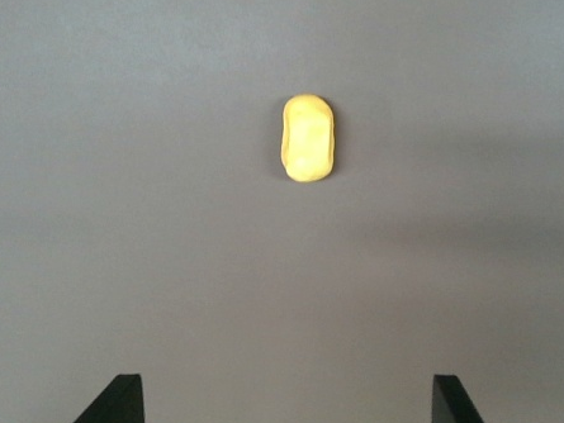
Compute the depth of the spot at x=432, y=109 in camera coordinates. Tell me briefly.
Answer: Approximately 52.5 centimetres.
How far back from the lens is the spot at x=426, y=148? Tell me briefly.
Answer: It's roughly 53.7 centimetres from the lens.
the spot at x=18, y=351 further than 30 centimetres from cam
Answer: yes
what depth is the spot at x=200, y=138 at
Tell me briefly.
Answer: The spot at x=200, y=138 sits about 56.7 centimetres away.
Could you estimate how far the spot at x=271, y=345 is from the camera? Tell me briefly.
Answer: The depth is 62.4 centimetres.
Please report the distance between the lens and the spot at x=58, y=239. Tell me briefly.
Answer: The camera is 62.3 centimetres from the spot at x=58, y=239.
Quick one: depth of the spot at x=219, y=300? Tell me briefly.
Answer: It's 61.7 centimetres away.
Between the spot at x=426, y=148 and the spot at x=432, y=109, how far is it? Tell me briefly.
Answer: Approximately 4.3 centimetres.
